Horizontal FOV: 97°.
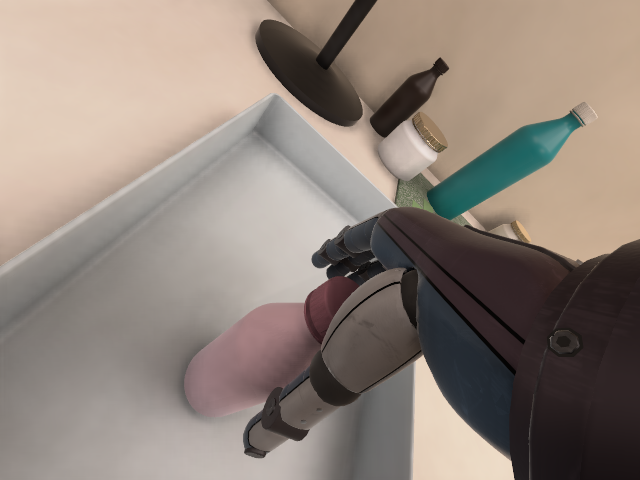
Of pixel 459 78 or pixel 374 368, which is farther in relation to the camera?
pixel 459 78

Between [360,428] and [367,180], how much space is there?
0.831 feet

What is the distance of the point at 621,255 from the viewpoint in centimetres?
4.2

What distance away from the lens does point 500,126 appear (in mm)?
620

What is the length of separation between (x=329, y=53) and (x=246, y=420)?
0.55m

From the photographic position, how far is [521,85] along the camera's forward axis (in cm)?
56.6

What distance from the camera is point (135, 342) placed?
17.0 cm

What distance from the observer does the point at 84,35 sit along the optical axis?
10.25 inches

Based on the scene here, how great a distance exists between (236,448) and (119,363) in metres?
0.09

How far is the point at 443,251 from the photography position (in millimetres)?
71

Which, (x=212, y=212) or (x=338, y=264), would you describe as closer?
(x=338, y=264)

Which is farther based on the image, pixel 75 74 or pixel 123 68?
pixel 123 68

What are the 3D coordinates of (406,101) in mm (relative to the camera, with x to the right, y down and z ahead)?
(172, -275, 561)

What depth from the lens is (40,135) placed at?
196mm

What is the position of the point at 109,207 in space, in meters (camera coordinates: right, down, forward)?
(-0.109, -0.017, 0.146)

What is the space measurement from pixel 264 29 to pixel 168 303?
1.602ft

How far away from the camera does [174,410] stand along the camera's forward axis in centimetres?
16.6

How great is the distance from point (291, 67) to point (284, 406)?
1.640ft

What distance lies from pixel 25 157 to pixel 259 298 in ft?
0.60

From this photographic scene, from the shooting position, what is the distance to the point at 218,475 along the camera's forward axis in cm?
16.4

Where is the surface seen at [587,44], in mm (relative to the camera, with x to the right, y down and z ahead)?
(477, -349, 504)

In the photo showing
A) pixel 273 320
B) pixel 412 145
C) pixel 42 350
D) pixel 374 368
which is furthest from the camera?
pixel 412 145

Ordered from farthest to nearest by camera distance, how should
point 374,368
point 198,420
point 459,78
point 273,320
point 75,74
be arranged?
point 459,78
point 75,74
point 198,420
point 273,320
point 374,368
